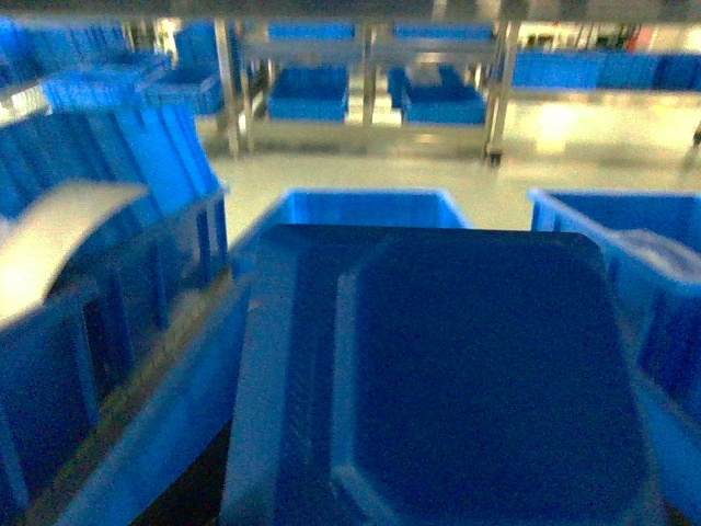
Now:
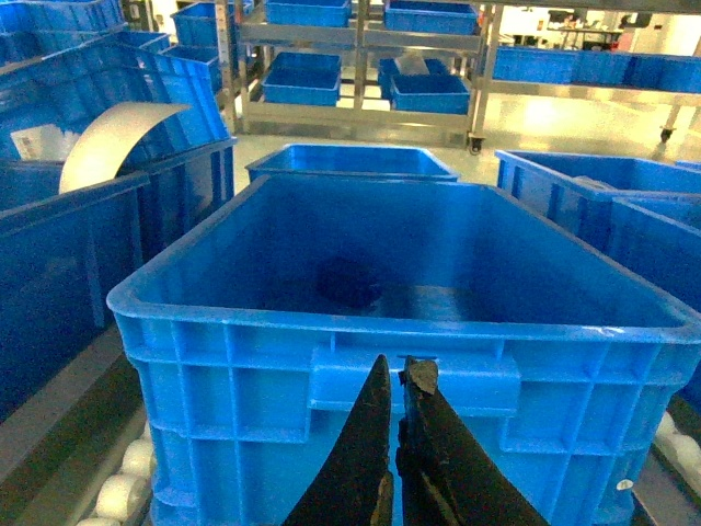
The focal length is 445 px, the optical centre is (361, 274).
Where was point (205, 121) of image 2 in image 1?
[186, 174]
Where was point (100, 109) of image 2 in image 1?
[37, 188]
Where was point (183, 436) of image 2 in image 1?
out of view
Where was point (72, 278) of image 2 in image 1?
out of view
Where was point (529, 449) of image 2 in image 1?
out of view
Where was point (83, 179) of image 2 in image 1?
[5, 297]
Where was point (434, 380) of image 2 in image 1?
on the gripper
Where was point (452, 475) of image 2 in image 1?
on the gripper
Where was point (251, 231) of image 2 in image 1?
[221, 375]
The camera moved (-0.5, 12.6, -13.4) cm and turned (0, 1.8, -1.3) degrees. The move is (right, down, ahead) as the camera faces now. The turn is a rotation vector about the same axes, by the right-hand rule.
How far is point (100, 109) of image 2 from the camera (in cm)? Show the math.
Same point in image 1: (37, 188)
Lens distortion: small
Without the rotation = (37, 188) rotated by (0, -1.8, 1.3) degrees = (17, 178)
Disparity in x = 17 - 100 = -83 px
Pixels from centre = 17 - 361 = -344 px
Depth = (focal length * move right - pixels from centre * move ahead) / disparity = (445 * (-0.5) - (-344) * (-13.4)) / (-83) = (-222.5 - 4609.6) / (-83) = -4832.1 / (-83) = 58.2 cm
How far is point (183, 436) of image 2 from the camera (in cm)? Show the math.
Same point in image 1: out of view, so can't triangulate
Depth ~ 23.7 cm
